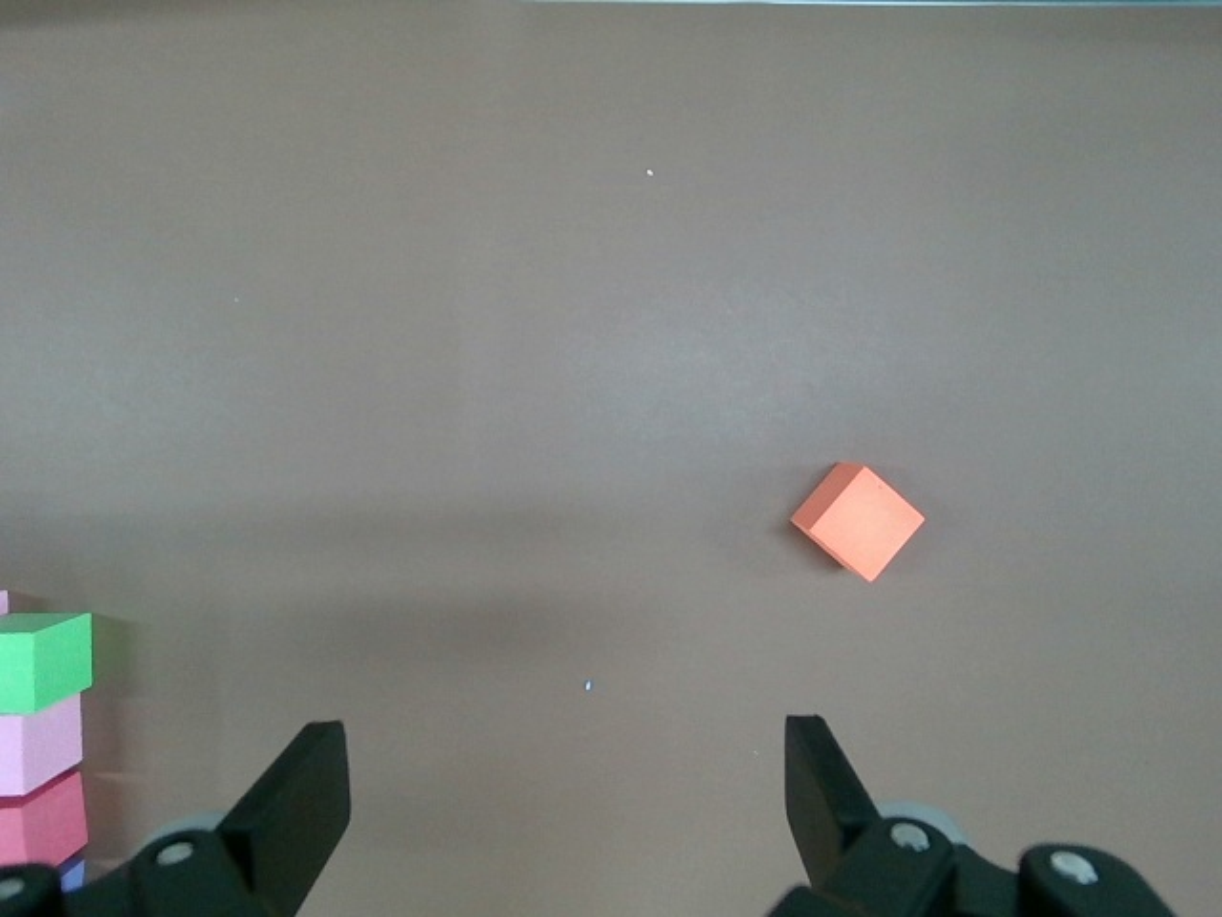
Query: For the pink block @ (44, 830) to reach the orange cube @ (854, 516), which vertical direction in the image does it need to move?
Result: up
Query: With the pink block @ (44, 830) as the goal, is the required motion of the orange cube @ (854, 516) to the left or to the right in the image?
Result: left
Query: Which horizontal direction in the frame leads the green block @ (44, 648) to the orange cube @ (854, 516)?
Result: right
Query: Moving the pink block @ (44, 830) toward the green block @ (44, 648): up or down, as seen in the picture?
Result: up
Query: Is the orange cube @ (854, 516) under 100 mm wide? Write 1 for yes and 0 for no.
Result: 1
